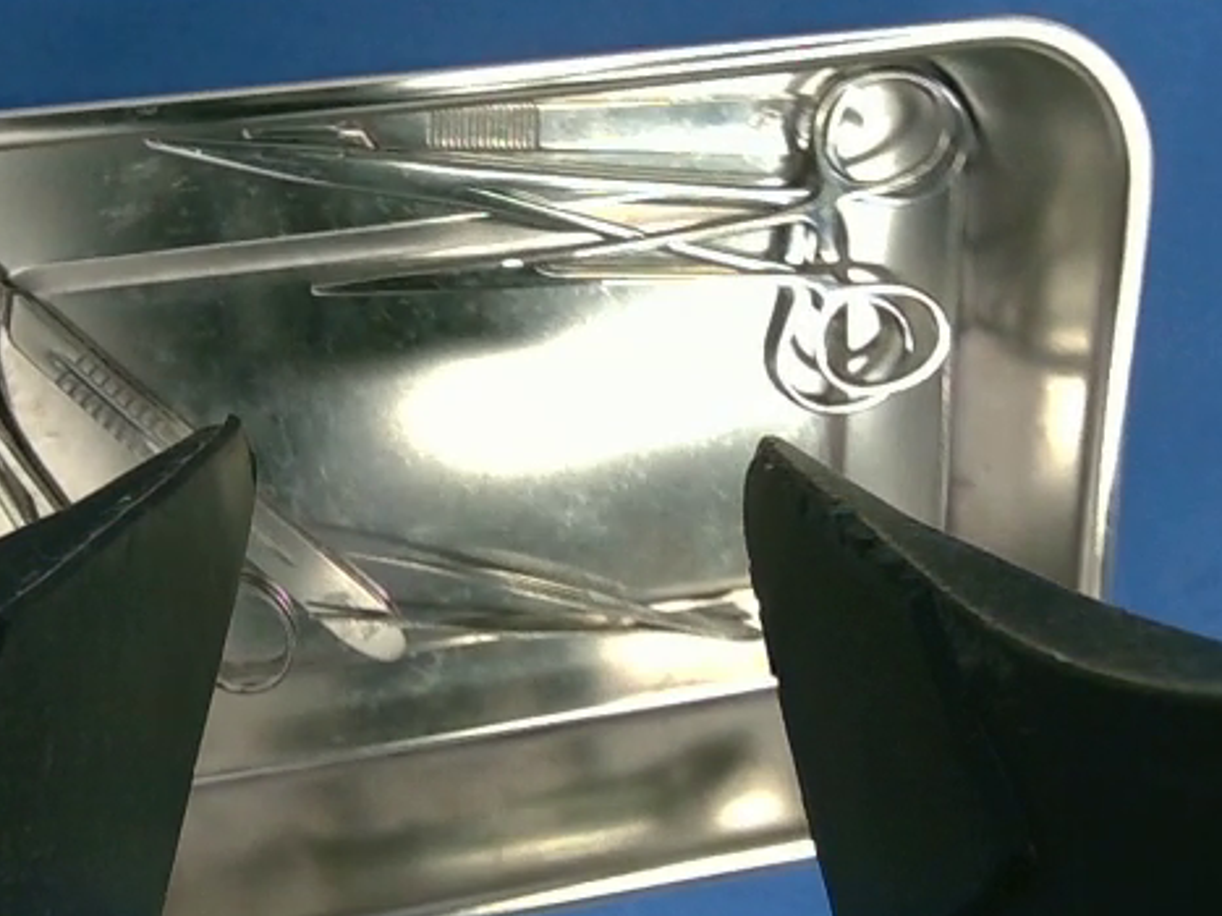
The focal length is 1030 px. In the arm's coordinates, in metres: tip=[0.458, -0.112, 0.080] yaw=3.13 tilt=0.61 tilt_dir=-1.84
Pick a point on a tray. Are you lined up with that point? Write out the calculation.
Tray: at (579, 427)
Spot straight below the gripper: (445, 336)
Offset right in the image ≈ 0.027 m
Offset up in the image ≈ -0.021 m
Image right, in the arm's axes = (cos(yaw), sin(yaw)) = (cos(3.13), sin(3.13)) = (-1.000, 0.012)
Image up, in the arm's axes = (-sin(yaw), cos(yaw)) = (-0.012, -1.000)
Move = offset right * image right + offset up * image up = 0.027 * (-1.000, 0.012) + (-0.021) * (-0.012, -1.000) = (-0.027, 0.021) m
Goal = tip + move = (0.458, -0.112) + (-0.027, 0.021) = (0.431, -0.091) m
Length of the move = sqrt((-0.027)^2 + 0.021^2) = 0.034 m
Lined up (within 0.02 m)? 0.034 >= 0.02, so no
